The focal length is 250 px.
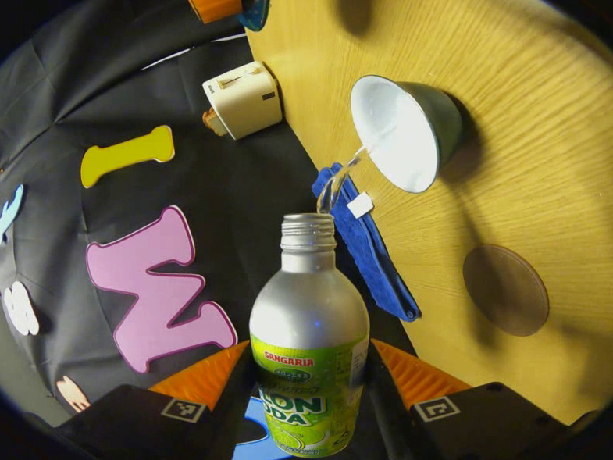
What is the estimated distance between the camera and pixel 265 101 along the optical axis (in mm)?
496

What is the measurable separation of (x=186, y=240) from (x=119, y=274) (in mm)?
186

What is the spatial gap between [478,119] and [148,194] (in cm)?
60.7

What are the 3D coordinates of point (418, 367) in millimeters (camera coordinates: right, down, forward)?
(52, 73, 92)

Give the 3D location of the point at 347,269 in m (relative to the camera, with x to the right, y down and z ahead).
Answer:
(0.086, 0.092, 0.505)

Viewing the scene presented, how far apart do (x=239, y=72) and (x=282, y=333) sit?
2.050 feet

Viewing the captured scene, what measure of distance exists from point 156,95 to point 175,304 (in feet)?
2.214

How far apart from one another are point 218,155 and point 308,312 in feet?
1.794

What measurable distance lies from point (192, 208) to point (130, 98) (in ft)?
1.765

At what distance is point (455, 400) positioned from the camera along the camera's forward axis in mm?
56

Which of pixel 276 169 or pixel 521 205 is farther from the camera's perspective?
pixel 276 169

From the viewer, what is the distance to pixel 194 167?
1.725 ft

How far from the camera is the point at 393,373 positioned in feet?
0.296

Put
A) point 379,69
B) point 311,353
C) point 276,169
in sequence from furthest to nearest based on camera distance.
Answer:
point 276,169 > point 379,69 > point 311,353

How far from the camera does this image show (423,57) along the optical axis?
106 millimetres

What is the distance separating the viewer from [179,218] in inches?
18.86

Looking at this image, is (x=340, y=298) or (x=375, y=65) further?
(x=375, y=65)

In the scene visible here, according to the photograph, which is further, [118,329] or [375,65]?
[118,329]

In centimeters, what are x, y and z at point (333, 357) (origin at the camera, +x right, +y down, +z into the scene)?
(1.1, 6.0, 9.1)

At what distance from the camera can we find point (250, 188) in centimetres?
52.7

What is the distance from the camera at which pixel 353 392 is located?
0.325ft

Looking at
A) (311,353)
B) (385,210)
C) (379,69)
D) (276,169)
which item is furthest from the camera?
(276,169)

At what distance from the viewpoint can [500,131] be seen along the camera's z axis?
3.65 inches
